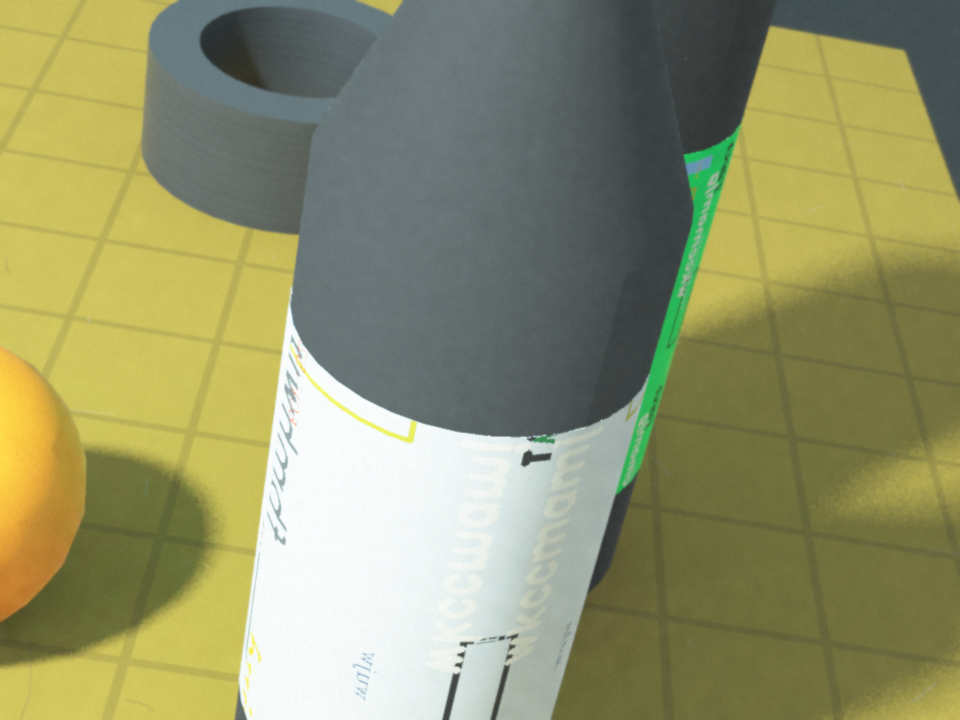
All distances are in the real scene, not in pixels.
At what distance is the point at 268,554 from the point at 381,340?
7.7 cm

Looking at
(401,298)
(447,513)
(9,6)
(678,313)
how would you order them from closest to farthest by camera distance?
(401,298)
(447,513)
(678,313)
(9,6)

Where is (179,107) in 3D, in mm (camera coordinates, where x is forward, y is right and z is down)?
(640, -111, -93)

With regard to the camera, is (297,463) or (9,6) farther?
(9,6)

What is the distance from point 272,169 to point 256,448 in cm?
13.1

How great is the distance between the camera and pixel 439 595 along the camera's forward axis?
354mm

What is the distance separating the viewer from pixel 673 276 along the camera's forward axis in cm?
33.5

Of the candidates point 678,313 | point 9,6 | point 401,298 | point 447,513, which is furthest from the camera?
point 9,6

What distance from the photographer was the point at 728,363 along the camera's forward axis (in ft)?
2.084

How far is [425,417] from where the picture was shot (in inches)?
12.93

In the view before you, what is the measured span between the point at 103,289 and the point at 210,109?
7.9 centimetres

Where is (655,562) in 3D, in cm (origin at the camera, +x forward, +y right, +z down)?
(53.9, 5.4, 6.3)

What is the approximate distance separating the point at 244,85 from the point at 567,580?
0.328 m

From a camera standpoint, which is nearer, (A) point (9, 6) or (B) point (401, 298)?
(B) point (401, 298)

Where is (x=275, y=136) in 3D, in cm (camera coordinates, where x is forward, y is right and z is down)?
(62.9, -7.4, -8.1)

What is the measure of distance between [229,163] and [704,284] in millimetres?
189

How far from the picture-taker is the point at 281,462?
0.364 metres

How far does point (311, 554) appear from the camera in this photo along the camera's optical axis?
361 millimetres

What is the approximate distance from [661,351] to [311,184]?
0.167 meters

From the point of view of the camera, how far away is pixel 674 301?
0.461 metres

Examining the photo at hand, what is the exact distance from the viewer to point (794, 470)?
1.935 ft

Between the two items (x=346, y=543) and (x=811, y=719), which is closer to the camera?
(x=346, y=543)

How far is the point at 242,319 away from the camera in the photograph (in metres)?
0.605
